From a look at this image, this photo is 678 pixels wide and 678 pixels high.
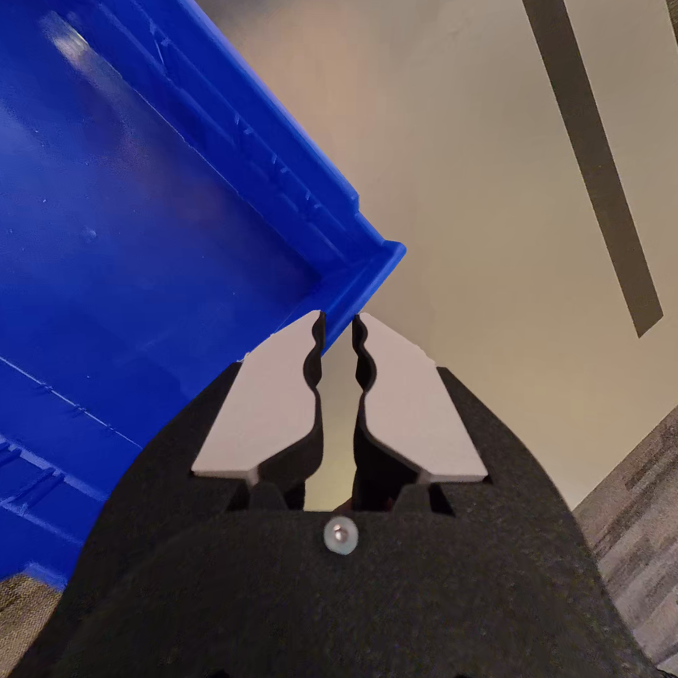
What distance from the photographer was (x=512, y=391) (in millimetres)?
293

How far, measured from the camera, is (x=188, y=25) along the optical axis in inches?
4.68

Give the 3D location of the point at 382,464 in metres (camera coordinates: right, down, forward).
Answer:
(0.011, 0.030, 0.069)

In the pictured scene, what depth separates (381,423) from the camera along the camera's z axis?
0.242 ft

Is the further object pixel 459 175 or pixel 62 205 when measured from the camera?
pixel 459 175

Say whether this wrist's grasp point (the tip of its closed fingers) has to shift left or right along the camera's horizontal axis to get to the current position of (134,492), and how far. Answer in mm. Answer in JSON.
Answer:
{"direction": "left", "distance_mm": 42}

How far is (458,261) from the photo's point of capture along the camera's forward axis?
26.4 cm

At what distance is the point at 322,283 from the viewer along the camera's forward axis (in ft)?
0.711

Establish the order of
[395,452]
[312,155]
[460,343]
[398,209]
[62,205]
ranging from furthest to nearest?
[460,343] > [398,209] > [62,205] > [312,155] > [395,452]

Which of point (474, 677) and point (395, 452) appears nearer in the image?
point (474, 677)

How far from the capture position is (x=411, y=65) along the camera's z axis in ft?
0.777

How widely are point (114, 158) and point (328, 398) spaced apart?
0.223 m

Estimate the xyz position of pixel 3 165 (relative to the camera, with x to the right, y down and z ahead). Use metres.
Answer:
(-0.199, -0.103, 0.169)

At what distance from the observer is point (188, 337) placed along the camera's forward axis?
0.207 m

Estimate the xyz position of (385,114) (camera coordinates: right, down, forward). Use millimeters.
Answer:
(38, -185, 235)

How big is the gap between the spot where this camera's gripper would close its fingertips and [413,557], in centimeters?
10.8

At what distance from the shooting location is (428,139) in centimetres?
24.6

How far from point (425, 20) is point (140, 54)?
227mm

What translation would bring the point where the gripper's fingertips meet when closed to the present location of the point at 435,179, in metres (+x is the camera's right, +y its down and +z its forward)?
(0.085, -0.130, 0.108)

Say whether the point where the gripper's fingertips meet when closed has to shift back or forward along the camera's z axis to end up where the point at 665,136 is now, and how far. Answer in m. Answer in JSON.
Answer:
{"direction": "forward", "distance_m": 0.177}

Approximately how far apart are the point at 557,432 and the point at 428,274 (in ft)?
0.770

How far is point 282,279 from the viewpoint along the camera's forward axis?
221mm

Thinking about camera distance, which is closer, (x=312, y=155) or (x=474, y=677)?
(x=474, y=677)

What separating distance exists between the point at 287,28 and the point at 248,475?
299 millimetres

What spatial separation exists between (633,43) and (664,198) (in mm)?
164

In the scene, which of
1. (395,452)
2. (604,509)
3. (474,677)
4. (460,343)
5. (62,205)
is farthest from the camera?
(604,509)

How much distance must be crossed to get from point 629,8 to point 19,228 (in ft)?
1.884
